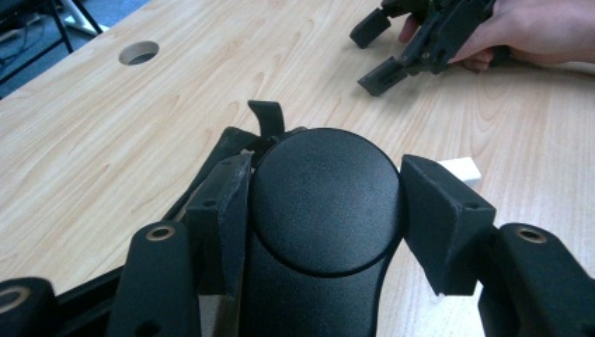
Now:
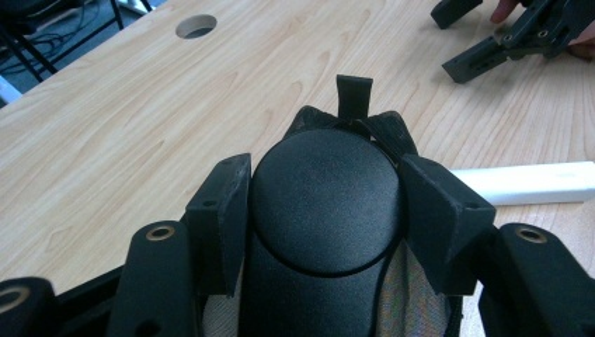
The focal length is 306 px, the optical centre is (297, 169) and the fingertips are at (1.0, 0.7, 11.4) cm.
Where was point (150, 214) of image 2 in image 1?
[97, 234]
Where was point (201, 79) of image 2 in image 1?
[144, 103]
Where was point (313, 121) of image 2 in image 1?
[234, 140]
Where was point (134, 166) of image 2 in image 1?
[80, 190]
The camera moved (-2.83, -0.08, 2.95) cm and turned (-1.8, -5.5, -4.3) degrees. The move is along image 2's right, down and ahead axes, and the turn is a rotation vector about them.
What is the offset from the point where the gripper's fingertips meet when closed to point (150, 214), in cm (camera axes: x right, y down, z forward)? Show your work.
Same point in image 1: (97, 234)
Lens distortion: small, but there's too little parallax to triangulate reliably
Estimated depth ≈ 22.0 cm
Right of the camera = (x - centre x) · depth / focal length = (150 - 297) · 22.0 / 306 = -10.6 cm
Down from the camera = (y - centre y) · depth / focal length = (214 - 169) · 22.0 / 306 = 3.2 cm
From the fingertips = (right, down, depth) - fingertips = (-10.6, 3.2, 22.0) - (1.0, 0.7, 11.4) = (-11.6, 2.5, 10.6) cm
Would closing now pinch that exact spot? no
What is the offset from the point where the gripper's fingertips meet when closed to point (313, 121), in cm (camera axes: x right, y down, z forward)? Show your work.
Same point in image 1: (234, 140)
Lens distortion: small
Without the rotation = (234, 140) rotated by (1.8, 5.5, 4.3) degrees = (267, 127)
Disparity in x = 267 - 313 = -46 px
Pixels from centre = 267 - 297 = -30 px
Depth = (focal length · move right - pixels from centre · move ahead) / disparity = (306 · (-2.83) - (-30) · 2.95) / (-46) = (-865.98 - (-88.5)) / (-46) = -777.48 / (-46) = 16.9 cm
Right of the camera = (x - centre x) · depth / focal length = (313 - 297) · 16.9 / 306 = 0.9 cm
Down from the camera = (y - centre y) · depth / focal length = (121 - 169) · 16.9 / 306 = -2.7 cm
From the fingertips = (right, down, depth) - fingertips = (0.9, -2.7, 16.9) - (1.0, 0.7, 11.4) = (-0.1, -3.4, 5.5) cm
Would closing now pinch that exact spot? no
